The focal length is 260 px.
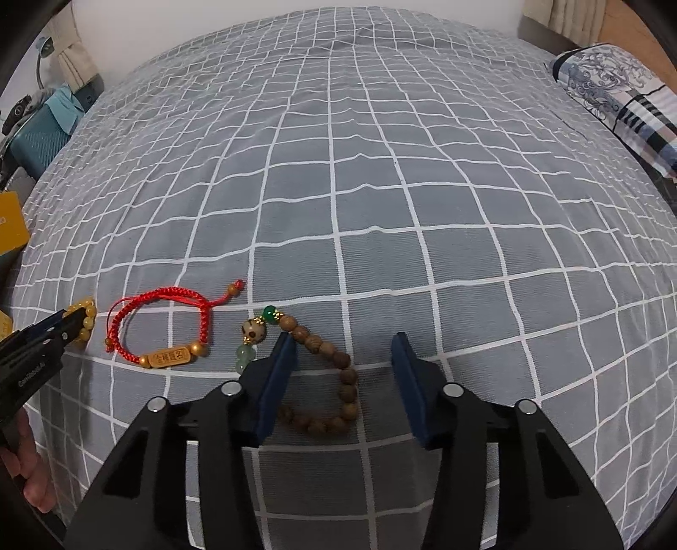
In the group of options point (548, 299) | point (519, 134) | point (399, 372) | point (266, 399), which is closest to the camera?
point (266, 399)

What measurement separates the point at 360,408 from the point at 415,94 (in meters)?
0.350

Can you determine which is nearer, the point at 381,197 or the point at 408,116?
the point at 381,197

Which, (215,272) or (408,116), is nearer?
(215,272)

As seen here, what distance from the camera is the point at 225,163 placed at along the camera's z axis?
0.627 feet

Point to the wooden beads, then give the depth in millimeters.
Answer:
(339, 377), 108 millimeters

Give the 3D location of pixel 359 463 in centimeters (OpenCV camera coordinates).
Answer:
(0.6, 8.0, 9.0)

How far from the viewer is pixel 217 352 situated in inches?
4.51

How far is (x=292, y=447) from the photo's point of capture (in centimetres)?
9.4

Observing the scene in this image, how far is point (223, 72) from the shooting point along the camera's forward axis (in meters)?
0.383

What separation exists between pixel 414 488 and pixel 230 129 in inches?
13.13

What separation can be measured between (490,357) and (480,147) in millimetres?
191

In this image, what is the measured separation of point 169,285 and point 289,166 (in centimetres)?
11.8

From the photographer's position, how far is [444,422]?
64 mm

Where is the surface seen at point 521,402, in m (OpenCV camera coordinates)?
(0.057, 0.042, 0.064)

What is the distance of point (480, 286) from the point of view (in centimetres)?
12.7

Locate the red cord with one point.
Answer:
(161, 334)

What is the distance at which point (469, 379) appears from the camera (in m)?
0.106

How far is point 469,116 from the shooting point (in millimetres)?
239
